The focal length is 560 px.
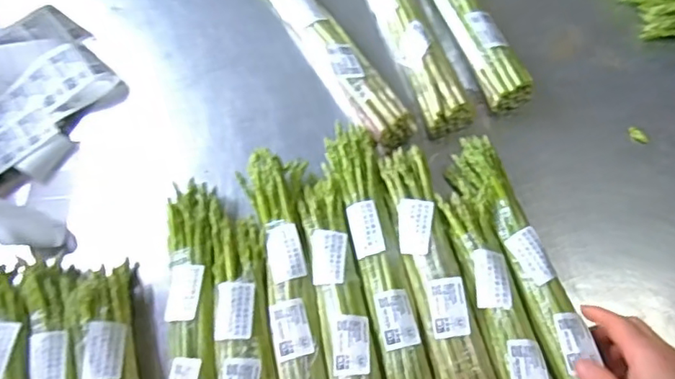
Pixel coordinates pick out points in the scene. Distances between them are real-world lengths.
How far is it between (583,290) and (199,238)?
0.362 metres

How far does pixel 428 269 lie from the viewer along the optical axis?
48.4 cm

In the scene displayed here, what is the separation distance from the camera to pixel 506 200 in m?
0.499

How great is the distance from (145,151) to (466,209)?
0.344 metres

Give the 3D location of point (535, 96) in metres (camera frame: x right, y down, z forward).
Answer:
(0.211, -0.098, 0.579)

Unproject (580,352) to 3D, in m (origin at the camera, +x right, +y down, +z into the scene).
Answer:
(0.196, 0.132, 0.432)

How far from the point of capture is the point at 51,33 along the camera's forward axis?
2.164 ft

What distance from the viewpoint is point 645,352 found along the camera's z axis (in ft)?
1.256

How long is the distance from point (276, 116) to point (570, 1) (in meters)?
0.358

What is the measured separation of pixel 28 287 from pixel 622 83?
611 millimetres

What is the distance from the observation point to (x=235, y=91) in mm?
647

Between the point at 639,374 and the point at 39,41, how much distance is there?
672 millimetres

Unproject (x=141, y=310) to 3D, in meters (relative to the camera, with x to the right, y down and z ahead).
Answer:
(-0.183, 0.115, 0.554)

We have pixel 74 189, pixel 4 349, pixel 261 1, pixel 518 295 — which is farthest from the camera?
pixel 261 1

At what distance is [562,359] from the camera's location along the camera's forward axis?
43.8 cm

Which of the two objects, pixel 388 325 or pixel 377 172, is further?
pixel 377 172

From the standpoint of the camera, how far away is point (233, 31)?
677 millimetres

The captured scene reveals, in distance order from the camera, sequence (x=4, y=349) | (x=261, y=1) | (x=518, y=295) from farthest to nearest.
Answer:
(x=261, y=1), (x=4, y=349), (x=518, y=295)

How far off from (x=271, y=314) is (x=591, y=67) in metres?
0.414

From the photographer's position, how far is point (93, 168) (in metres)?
0.613

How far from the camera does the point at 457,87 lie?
1.791ft

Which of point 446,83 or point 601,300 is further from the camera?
point 446,83

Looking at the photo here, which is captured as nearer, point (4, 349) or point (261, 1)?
point (4, 349)
